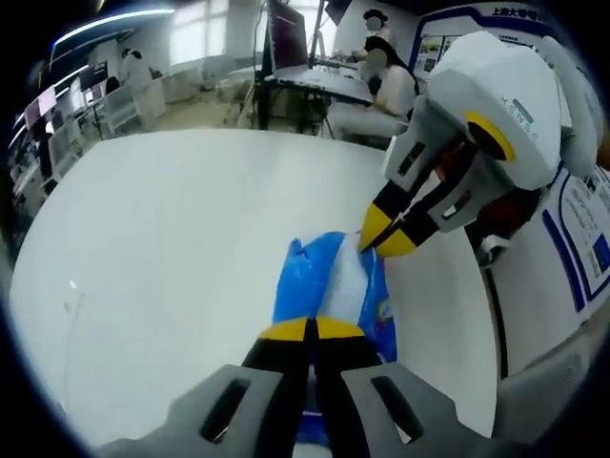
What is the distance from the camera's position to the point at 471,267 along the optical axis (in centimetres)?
23.2

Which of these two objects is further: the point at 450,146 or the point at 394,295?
the point at 394,295

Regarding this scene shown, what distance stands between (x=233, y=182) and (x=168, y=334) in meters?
0.22

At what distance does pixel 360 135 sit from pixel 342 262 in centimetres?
139.0

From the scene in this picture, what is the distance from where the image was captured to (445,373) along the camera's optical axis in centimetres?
13.5

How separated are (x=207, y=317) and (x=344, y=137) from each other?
56.95 inches

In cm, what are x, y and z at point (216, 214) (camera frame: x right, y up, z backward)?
(-12.3, 1.6, -23.8)

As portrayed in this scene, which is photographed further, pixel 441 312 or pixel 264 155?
pixel 264 155

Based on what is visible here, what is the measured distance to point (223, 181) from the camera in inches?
11.03

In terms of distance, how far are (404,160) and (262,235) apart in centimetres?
16.9

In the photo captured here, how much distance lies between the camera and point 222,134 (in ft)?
1.27

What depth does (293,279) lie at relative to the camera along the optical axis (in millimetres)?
155

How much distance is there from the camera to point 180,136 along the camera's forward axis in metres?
0.38

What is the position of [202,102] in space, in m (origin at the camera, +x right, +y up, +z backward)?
(-2.077, 2.352, -2.856)

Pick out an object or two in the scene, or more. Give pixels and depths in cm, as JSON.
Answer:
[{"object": "pack", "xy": [330, 281], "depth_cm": 15.4}]

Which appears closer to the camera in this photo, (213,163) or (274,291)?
(274,291)

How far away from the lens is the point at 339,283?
0.15 metres

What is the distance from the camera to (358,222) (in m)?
0.26
